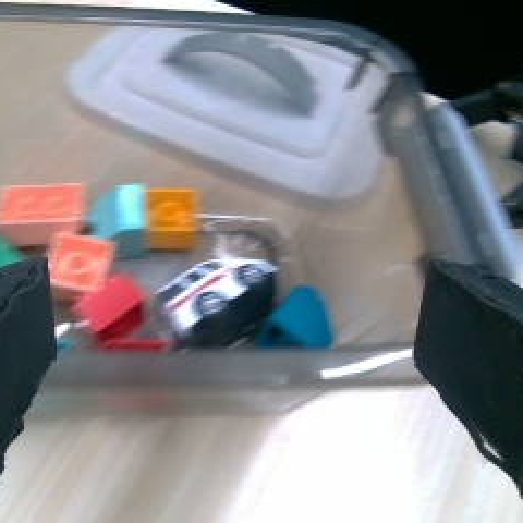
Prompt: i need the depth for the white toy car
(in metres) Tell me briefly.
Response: The white toy car sits about 0.229m away.

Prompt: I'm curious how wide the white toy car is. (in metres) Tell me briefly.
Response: roughly 0.061m

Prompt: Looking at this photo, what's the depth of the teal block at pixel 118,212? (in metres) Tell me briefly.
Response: 0.265m from the camera.

